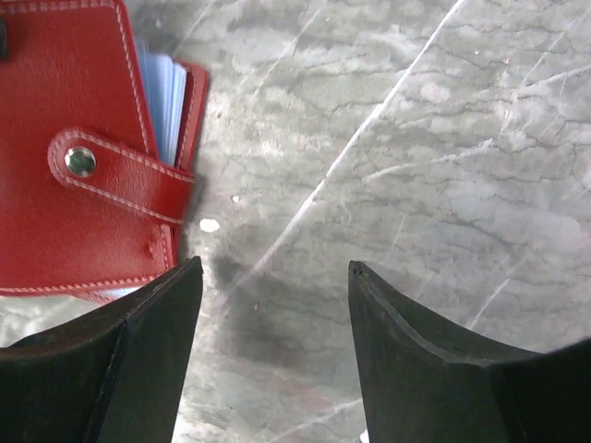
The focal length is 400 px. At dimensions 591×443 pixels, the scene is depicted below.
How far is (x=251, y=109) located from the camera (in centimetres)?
15.4

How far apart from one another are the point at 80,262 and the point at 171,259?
0.034 metres

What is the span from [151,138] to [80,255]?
0.171ft

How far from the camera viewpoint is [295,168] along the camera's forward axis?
15.4cm

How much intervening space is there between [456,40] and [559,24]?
1.31 inches

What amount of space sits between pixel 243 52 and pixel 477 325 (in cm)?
13.6

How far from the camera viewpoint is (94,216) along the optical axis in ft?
0.477

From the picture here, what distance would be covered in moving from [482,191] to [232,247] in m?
0.096

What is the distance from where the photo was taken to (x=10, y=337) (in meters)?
0.180

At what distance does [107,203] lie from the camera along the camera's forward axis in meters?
0.144

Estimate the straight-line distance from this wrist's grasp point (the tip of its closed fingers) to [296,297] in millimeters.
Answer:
18

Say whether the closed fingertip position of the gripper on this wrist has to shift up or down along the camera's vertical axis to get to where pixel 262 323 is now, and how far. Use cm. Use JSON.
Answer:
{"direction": "down", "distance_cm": 2.3}

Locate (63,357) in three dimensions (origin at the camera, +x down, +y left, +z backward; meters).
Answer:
(0.021, 0.036, -0.061)

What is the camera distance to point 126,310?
0.308 ft

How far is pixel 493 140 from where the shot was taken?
143 mm

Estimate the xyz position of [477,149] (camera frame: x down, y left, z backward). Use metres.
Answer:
(-0.026, -0.065, -0.144)

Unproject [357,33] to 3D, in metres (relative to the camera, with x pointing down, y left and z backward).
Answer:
(-0.069, -0.023, -0.146)

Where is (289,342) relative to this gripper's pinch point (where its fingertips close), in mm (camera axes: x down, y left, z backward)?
(31, -6, -12)

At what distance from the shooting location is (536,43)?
0.138 metres

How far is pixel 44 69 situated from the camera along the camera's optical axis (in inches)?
5.02

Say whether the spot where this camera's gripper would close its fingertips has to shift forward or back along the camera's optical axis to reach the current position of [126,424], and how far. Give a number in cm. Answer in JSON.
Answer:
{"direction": "back", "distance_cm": 6.7}

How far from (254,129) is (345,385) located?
107mm
